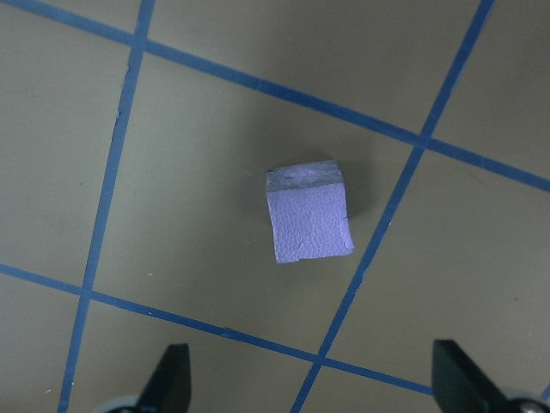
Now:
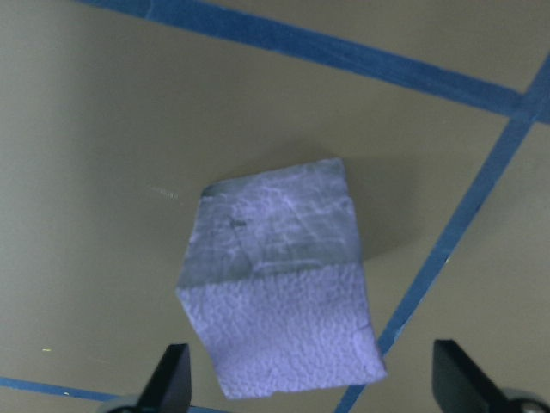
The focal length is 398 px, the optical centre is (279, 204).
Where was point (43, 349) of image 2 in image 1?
[148, 273]
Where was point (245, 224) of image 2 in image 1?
[291, 178]
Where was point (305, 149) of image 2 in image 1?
[318, 154]
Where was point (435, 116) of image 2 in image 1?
[379, 142]
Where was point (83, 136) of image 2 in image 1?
[213, 140]
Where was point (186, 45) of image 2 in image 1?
[270, 102]
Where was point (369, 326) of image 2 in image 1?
[346, 217]
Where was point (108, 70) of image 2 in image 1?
[233, 110]
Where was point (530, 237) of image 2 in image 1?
[432, 211]
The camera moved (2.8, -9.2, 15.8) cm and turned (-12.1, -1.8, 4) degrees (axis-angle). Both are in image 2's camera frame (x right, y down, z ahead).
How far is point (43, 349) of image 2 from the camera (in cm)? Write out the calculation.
Same point in image 1: (148, 273)
Lens distortion: small
Corrected for the turn = (148, 273) rotated by (12.1, 1.8, -4) degrees = (166, 196)
Parallax in y = 196 − 349 = -153 px
Pixels from centre = 196 − 204 = -8 px
Depth = (focal length × move down − pixels from centre × move ahead) ÷ parallax = (398 × (-9.2) − (-8) × 15.8) ÷ (-153) = (-3661.6 − (-126.4)) ÷ (-153) = -3535.2 ÷ (-153) = 23.1 cm
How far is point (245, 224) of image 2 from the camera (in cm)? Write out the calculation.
Same point in image 1: (291, 178)
Lens distortion: small
Corrected for the turn = (291, 178) rotated by (12.1, 1.8, -4) degrees = (299, 90)
Parallax in y = 90 − 224 = -134 px
Pixels from centre = 90 − 204 = -114 px
Depth = (focal length × move down − pixels from centre × move ahead) ÷ parallax = (398 × (-9.2) − (-114) × 15.8) ÷ (-134) = (-3661.6 − (-1801.2)) ÷ (-134) = -1860.4 ÷ (-134) = 13.9 cm
